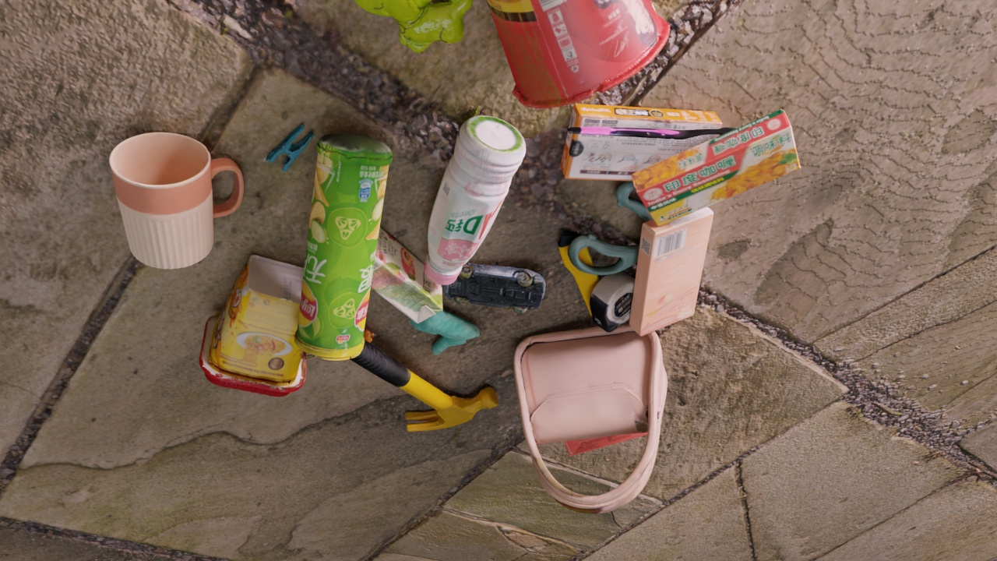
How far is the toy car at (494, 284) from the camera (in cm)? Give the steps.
Endpoints: (443, 286), (540, 304)
Real size ≈ 11.6 cm
Size in the image = √((540 - 443)² + (304 - 286)²) = 99 px
Focal length ≈ 710 px
Distance from the camera = focal length · real size / size in the image = 710 · 11.6 / 99 = 83.2 cm
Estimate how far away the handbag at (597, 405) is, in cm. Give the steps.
Endpoints: (590, 328), (590, 513)
Real size ≈ 22.7 cm
Size in the image = 513 - 328 = 185 px
Distance from the camera = focal length · real size / size in the image = 710 · 22.7 / 185 = 87.1 cm
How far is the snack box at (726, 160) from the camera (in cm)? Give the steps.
Endpoints: (641, 201), (794, 136)
Real size ≈ 16.9 cm
Size in the image = √((794 - 641)² + (201 - 136)²) = 166 px
Distance from the camera = focal length · real size / size in the image = 710 · 16.9 / 166 = 72.3 cm
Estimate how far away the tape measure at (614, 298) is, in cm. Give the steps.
Endpoints: (611, 274), (611, 331)
Real size ≈ 6.9 cm
Size in the image = 331 - 274 = 57 px
Distance from the camera = focal length · real size / size in the image = 710 · 6.9 / 57 = 85.9 cm
